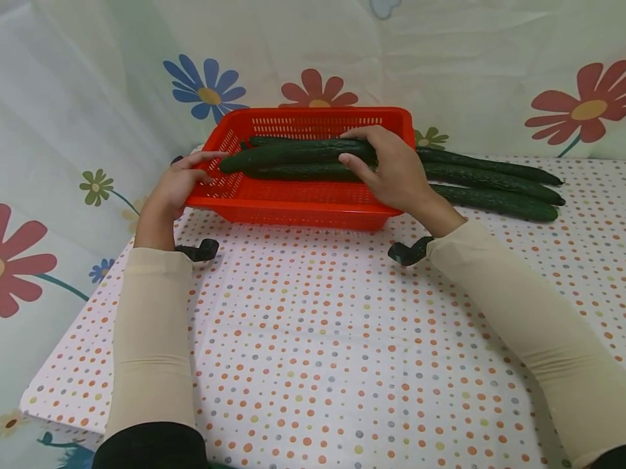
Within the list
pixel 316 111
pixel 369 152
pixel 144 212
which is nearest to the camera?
pixel 369 152

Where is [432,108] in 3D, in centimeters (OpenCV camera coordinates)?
(20.9, -24.4, 53.4)

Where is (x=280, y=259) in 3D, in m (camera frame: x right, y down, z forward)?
(-0.052, 0.046, 0.513)

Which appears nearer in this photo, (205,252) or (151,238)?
(151,238)

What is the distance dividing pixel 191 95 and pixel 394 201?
0.479 meters

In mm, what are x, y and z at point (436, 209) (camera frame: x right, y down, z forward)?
(144, -33, 355)

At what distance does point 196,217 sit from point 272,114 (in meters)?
0.262

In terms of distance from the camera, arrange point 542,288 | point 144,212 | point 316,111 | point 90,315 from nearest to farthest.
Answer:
point 542,288
point 144,212
point 90,315
point 316,111

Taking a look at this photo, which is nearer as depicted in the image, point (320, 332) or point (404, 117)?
point (320, 332)

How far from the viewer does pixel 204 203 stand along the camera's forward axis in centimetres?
52.9

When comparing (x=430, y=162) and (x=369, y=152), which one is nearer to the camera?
(x=369, y=152)

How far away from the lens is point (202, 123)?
69.2 cm

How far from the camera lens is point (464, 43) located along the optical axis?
0.421 m

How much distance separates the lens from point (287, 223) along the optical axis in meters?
0.562

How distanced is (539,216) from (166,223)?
1.831 ft

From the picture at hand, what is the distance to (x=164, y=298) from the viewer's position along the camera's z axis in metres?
0.402

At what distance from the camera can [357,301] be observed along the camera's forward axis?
1.462 ft

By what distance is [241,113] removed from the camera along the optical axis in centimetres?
60.2

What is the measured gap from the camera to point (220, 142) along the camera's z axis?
1.886 feet

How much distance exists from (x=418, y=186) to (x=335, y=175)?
243 mm

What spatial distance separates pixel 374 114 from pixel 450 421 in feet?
1.705

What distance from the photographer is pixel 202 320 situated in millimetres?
462

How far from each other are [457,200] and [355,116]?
248mm
